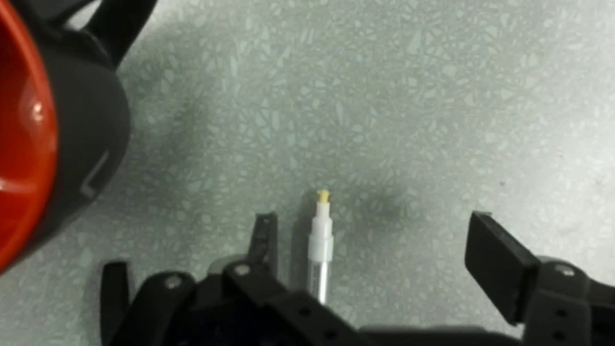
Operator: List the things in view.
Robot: A dark mug, a slim white pen-like item and black gripper parts are seen over a speckled surface.
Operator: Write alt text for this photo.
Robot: A robot gripper's view of a speckled grey-green surface with a slim white pen-like object and a dark mug with a red-orange inside.
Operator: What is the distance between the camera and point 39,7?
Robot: 9.7 cm
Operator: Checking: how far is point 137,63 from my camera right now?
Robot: 17.1 cm
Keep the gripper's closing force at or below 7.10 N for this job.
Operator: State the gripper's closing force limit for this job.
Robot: The closing force limit is 7.10 N.
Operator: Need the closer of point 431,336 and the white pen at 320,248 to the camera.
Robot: point 431,336
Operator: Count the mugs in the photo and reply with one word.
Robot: One
